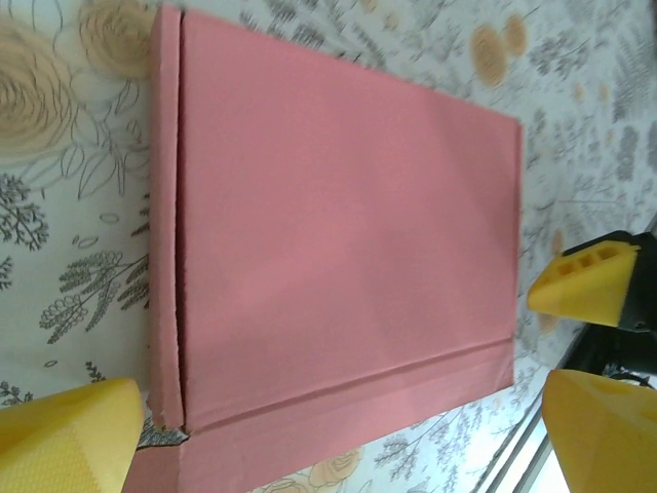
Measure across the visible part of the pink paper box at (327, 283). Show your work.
Actual size ≈ 14.9 cm
Edge pixels: (317, 460), (341, 62)
Apparent size = √((341 − 317)² + (460 − 62)²) = 399 px
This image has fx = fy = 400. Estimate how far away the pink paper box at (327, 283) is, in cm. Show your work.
Distance from the camera = focal length × actual size ÷ apparent size = 400 × 14.9 ÷ 399 = 14.9 cm
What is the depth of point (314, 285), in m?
0.141
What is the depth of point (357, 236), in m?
0.153
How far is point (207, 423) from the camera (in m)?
0.119
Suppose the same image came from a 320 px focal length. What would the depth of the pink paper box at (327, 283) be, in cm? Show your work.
Distance from the camera = focal length × actual size ÷ apparent size = 320 × 14.9 ÷ 399 = 11.9 cm
